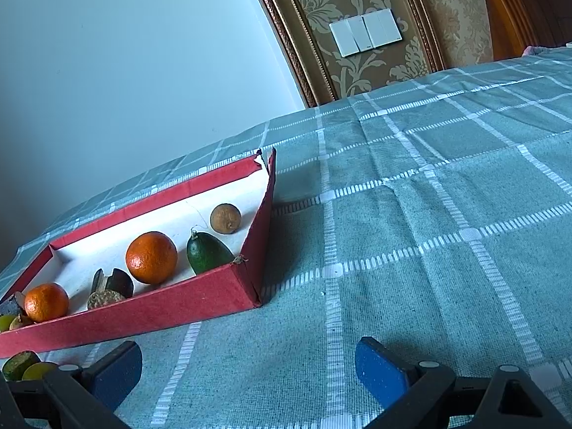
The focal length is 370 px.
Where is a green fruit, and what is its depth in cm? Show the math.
Pixel: (207, 252)
Edges: (186, 255), (222, 242)
Size in the image = √((222 − 186)² + (255 − 242)²) = 38 px
Physical size ≈ 2.6 cm
Distance = focal length × physical size ÷ size in the image = 370 × 2.6 ÷ 38 = 25.3 cm
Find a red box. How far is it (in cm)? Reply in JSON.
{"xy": [224, 290], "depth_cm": 21.7}
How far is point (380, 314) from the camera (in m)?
0.18
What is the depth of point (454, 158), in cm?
27.2
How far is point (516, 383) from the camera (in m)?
0.07
